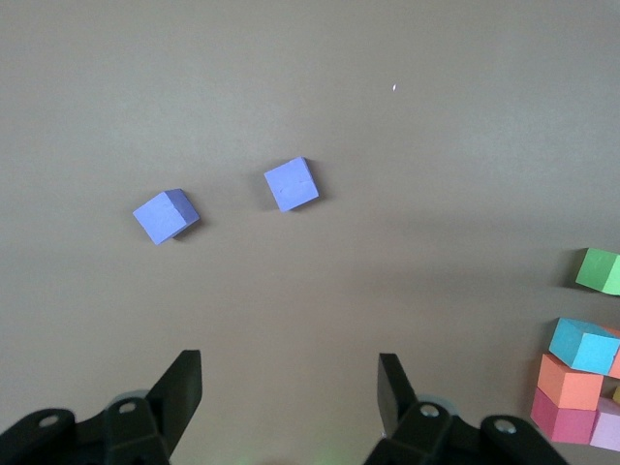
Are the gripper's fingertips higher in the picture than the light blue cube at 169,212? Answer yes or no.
no
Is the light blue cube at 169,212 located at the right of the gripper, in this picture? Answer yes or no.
no
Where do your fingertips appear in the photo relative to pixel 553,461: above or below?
above
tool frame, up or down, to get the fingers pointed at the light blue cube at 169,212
up
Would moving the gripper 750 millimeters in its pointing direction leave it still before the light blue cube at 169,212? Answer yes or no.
no
